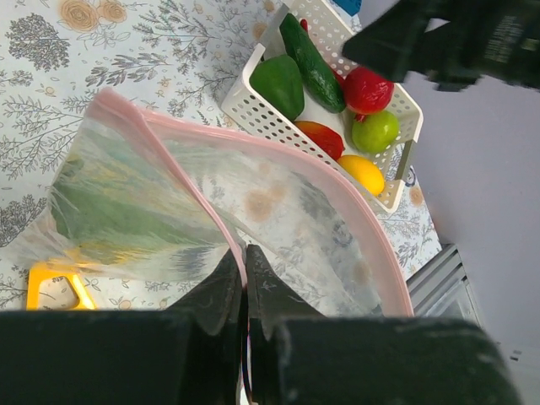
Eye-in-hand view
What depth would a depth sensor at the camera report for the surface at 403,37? approximately 29.4 cm
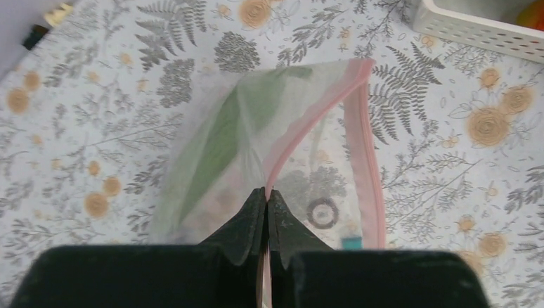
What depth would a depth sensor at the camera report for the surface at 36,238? approximately 47.3 cm
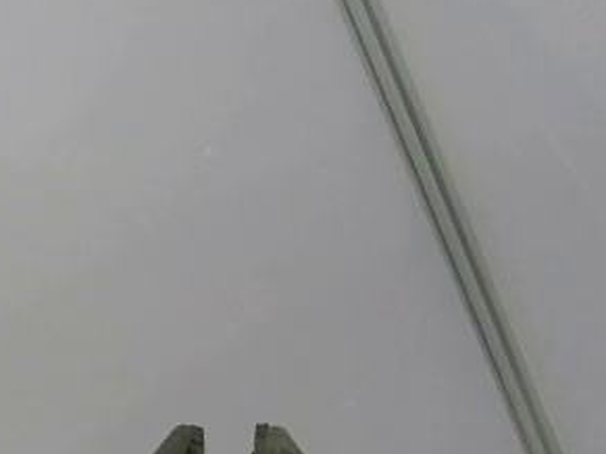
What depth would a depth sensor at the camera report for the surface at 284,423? approximately 93.3 cm
